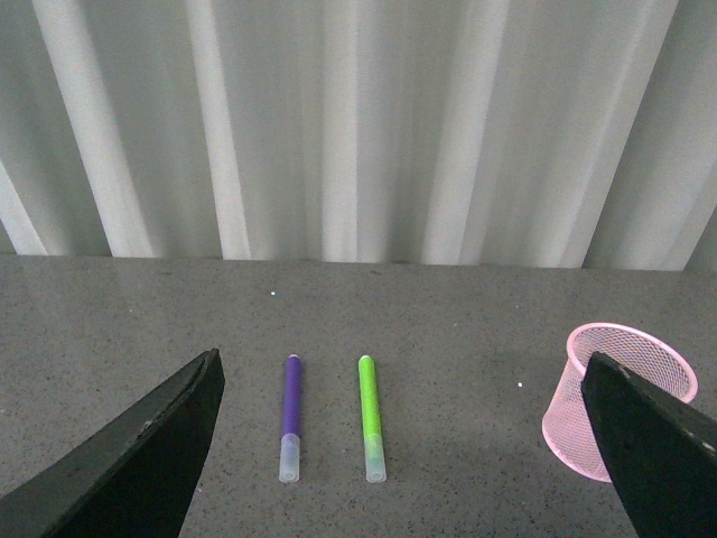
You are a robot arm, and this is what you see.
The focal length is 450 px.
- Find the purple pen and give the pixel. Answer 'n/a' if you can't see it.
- column 290, row 415
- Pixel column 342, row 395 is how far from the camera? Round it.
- Roughly 43 centimeters
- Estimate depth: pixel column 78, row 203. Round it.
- Roughly 63 centimeters
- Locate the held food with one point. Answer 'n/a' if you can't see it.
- n/a
